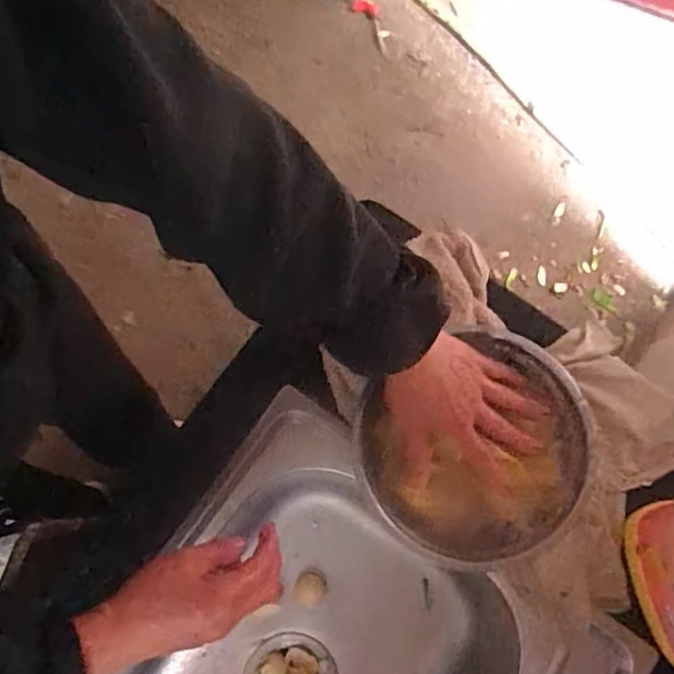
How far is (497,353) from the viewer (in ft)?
1.805

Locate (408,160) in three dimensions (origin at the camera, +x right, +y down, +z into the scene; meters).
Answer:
(0.171, -0.416, 1.506)

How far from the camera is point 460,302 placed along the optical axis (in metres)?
0.578

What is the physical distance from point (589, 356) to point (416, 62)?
1130 mm

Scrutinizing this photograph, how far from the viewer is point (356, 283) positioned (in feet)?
1.354

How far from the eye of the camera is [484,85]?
1.484 meters

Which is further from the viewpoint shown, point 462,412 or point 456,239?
point 456,239

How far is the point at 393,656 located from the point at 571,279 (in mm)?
881

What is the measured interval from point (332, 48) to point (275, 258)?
1.317m

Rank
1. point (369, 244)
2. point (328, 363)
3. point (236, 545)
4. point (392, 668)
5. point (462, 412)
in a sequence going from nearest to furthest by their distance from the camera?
point (369, 244)
point (236, 545)
point (462, 412)
point (328, 363)
point (392, 668)

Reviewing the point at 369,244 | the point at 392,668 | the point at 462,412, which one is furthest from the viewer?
the point at 392,668

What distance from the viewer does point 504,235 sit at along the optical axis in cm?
141.8

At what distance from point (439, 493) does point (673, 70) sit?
1.441 meters

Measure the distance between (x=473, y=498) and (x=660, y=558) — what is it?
15.1 centimetres

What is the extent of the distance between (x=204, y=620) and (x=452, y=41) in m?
1.454

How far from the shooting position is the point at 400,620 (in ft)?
2.993

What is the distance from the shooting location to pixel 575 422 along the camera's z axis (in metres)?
0.536

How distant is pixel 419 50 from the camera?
150.3 centimetres

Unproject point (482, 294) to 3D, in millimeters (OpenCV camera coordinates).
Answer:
(140, -40, 600)

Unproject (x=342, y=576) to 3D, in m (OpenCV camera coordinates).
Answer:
(0.009, 0.377, 0.956)

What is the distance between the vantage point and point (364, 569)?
951 mm

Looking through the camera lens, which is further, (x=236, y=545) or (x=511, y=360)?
(x=511, y=360)
